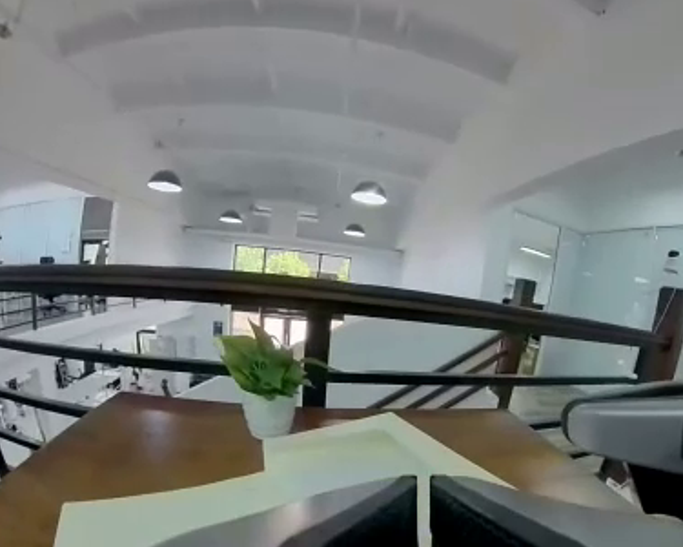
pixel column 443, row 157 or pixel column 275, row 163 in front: pixel column 443, row 157
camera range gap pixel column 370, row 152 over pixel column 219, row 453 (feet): 14.0
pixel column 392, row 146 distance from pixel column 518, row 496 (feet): 16.1
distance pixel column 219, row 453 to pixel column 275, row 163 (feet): 18.3
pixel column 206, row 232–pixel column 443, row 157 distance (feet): 16.6
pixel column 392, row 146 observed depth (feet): 14.5
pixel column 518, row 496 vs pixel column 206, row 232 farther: pixel column 206, row 232
